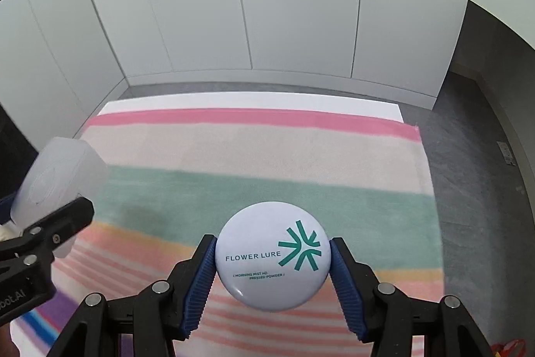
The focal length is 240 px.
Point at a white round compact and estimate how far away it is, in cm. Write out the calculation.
Pixel: (272, 249)
Edge pixels: (215, 256), (330, 256)
Apparent size = 330 - 215 = 115 px
Actual size ~ 5.4 cm
Depth = focal length * actual size / apparent size = 240 * 5.4 / 115 = 11.3 cm
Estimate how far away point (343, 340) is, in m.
0.158
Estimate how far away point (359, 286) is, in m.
0.076
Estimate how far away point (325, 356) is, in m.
0.152
